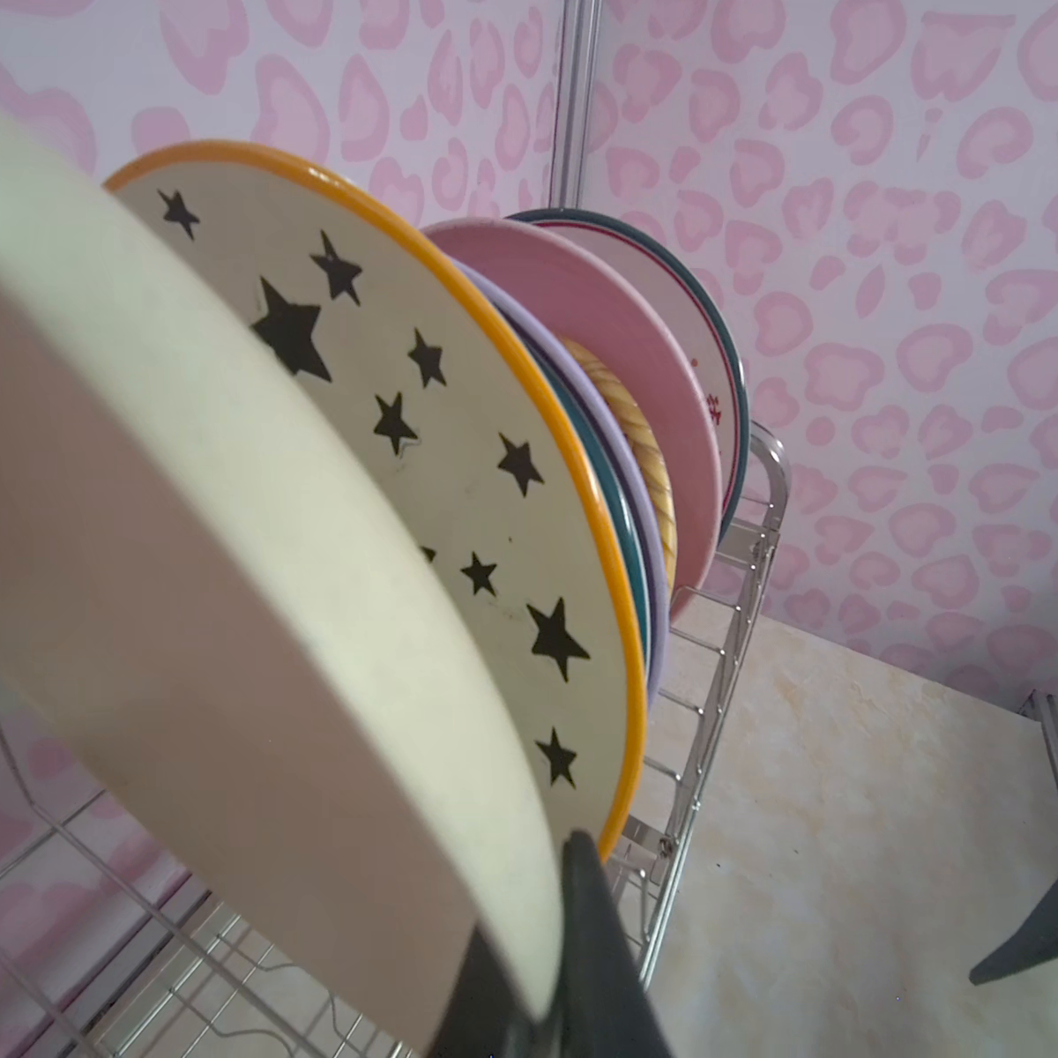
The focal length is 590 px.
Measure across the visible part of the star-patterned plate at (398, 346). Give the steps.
Actual size ~ 14.9 cm
Edges: (231, 142), (642, 746)
Size in the image = sqrt((642 - 231)**2 + (746 - 142)**2) = 731 px
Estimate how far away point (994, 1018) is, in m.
0.47
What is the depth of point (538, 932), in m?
0.07
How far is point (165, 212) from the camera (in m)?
0.14
